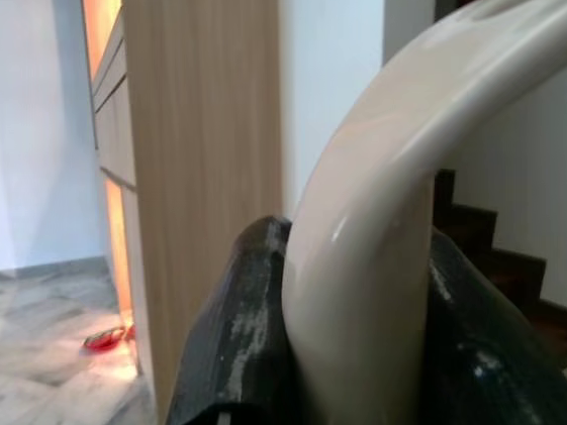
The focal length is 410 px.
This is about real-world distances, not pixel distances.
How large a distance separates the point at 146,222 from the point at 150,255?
0.093m

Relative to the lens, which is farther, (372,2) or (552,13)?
(372,2)

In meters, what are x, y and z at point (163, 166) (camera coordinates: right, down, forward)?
(-0.313, -0.121, 1.054)

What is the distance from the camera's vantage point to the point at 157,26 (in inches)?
39.24

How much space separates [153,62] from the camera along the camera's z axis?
1006 mm

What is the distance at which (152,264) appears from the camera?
1.091 metres

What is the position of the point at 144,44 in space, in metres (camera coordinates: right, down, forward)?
(-0.342, -0.412, 0.990)

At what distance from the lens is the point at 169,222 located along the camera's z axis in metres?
1.088

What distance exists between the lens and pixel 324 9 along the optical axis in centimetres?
98.1

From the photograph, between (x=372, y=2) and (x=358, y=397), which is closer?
(x=358, y=397)

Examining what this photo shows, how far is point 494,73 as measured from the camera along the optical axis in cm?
7.4

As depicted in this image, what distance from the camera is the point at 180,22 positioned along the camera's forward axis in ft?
3.343

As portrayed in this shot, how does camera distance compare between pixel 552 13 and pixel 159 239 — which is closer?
pixel 552 13

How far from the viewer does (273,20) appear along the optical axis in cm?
114.3

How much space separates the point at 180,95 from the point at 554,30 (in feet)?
3.483

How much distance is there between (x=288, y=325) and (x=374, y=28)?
0.943 metres

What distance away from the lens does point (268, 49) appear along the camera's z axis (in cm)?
113.9

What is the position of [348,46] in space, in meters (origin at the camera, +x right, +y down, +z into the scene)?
(0.149, -0.381, 0.937)

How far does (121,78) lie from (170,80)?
161 millimetres

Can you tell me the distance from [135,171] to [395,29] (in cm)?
70.0

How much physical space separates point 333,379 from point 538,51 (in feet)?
0.212
